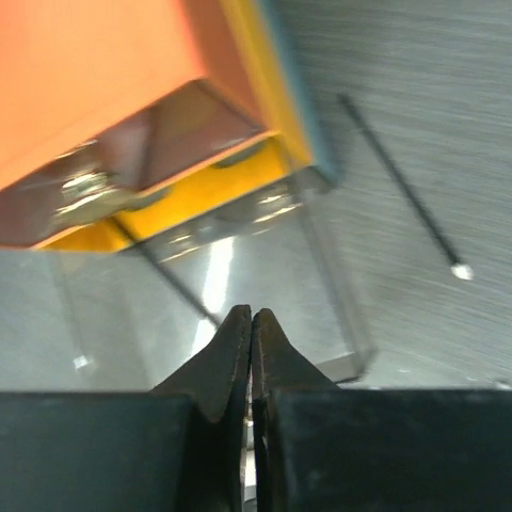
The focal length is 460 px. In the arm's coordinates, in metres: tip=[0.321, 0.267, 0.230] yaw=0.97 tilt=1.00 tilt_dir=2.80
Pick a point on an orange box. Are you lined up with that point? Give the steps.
Orange box: pixel (17, 79)
Going straight down, the gripper lands at: (360, 306)
Offset right in the picture ≈ -0.098 m
Offset up in the picture ≈ 0.095 m
Picture right, in the arm's axes = (cos(yaw), sin(yaw)) = (cos(0.97), sin(0.97)) = (0.565, 0.825)
Picture up, in the arm's axes = (-sin(yaw), cos(yaw)) = (-0.825, 0.565)
Move = offset right * picture right + offset up * picture up = -0.098 * (0.565, 0.825) + 0.095 * (-0.825, 0.565) = (-0.134, -0.027) m
New position = tip + move = (0.321, 0.267) + (-0.134, -0.027) = (0.187, 0.240) m
Distance to move = sqrt((-0.134)^2 + (-0.027)^2) = 0.137 m
Lined up (within 0.02 m)? 0.137 >= 0.02, so no
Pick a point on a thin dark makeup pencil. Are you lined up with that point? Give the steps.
Thin dark makeup pencil: pixel (461, 269)
Going straight down, the gripper lands at: (360, 306)
Offset right in the picture ≈ 0.072 m
Offset up in the picture ≈ 0.026 m
Picture right, in the arm's axes = (cos(yaw), sin(yaw)) = (cos(0.97), sin(0.97)) = (0.565, 0.825)
Picture up, in the arm's axes = (-sin(yaw), cos(yaw)) = (-0.825, 0.565)
Move = offset right * picture right + offset up * picture up = 0.072 * (0.565, 0.825) + 0.026 * (-0.825, 0.565) = (0.019, 0.074) m
New position = tip + move = (0.321, 0.267) + (0.019, 0.074) = (0.340, 0.341) m
Distance to move = sqrt(0.019^2 + 0.074^2) = 0.076 m
Lined up (within 0.02 m)? 0.076 >= 0.02, so no
